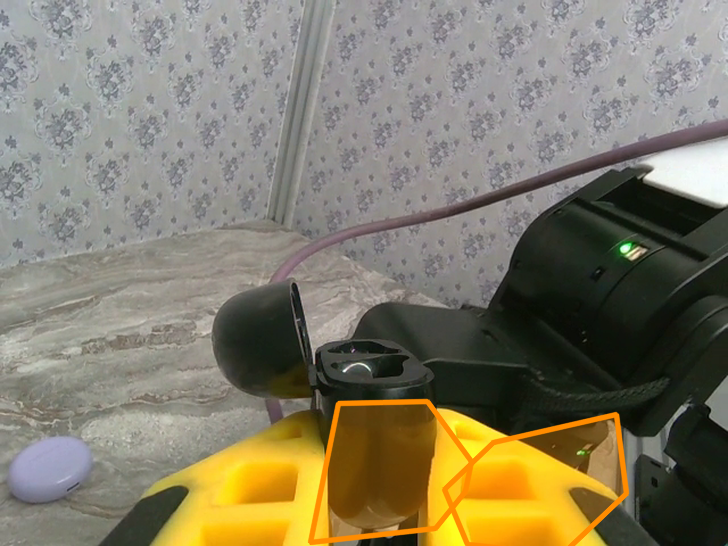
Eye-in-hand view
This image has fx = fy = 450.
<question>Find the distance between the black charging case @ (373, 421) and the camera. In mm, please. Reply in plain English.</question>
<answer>I'd estimate 69 mm.</answer>
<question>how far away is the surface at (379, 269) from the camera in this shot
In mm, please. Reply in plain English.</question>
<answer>899 mm.</answer>
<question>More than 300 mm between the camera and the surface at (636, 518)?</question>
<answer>Yes.</answer>
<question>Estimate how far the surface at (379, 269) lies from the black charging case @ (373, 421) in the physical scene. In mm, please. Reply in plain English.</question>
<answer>The distance is about 831 mm.</answer>
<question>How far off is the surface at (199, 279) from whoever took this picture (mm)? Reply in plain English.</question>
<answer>That's 633 mm.</answer>
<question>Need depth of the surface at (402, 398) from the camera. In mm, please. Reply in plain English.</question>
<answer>Roughly 69 mm.</answer>
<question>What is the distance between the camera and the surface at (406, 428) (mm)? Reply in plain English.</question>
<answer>Close to 70 mm.</answer>
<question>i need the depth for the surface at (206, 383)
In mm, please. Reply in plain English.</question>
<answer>That's 452 mm.</answer>
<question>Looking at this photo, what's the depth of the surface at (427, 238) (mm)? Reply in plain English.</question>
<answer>Roughly 832 mm.</answer>
